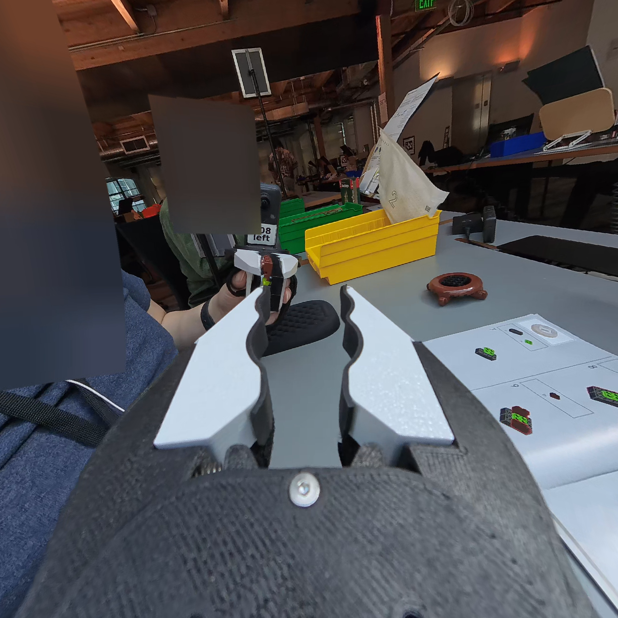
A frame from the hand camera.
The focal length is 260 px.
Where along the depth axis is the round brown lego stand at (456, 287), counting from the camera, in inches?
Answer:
around 16.4 inches
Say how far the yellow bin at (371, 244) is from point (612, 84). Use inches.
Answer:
around 213.7 inches
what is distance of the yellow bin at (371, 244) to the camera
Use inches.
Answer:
around 22.6 inches
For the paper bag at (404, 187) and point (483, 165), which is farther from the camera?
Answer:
point (483, 165)
